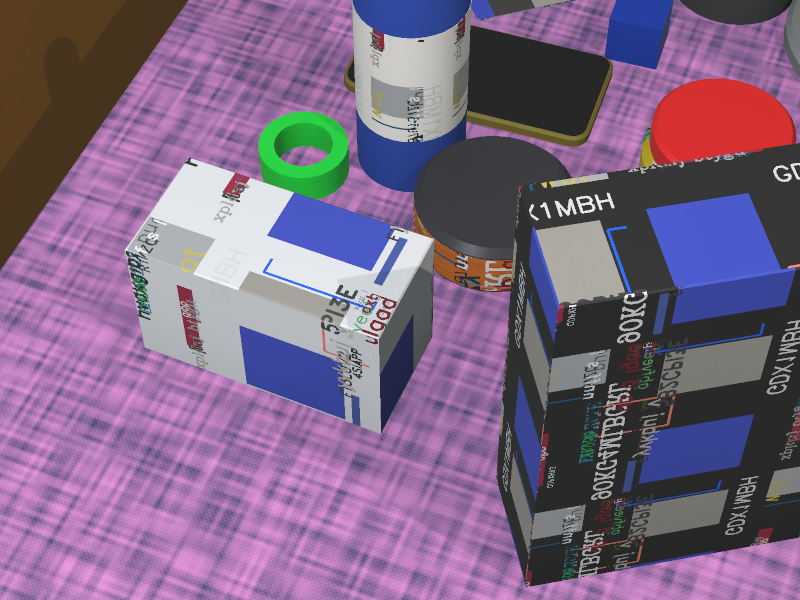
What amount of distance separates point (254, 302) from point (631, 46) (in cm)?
31.1

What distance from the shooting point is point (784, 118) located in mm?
806

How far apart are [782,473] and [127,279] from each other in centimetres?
35.5

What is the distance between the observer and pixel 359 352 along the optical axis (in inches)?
31.04

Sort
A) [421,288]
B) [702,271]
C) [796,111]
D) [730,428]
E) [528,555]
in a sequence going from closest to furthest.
[702,271] → [730,428] → [528,555] → [421,288] → [796,111]

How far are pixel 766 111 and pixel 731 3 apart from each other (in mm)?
209

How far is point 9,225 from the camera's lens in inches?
50.02

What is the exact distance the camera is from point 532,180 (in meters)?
0.89

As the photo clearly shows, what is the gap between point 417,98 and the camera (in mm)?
874

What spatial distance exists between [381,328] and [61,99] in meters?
0.59

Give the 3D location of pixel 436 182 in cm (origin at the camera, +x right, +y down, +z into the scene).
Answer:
(1.9, -6.1, 89.0)

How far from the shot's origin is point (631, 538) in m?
0.77

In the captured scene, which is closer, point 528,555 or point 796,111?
point 528,555

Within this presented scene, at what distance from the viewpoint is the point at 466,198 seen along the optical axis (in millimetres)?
883

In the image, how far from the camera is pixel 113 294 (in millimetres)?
890

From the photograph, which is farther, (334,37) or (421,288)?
(334,37)

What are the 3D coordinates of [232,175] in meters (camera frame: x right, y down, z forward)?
(-0.082, -0.061, 0.833)
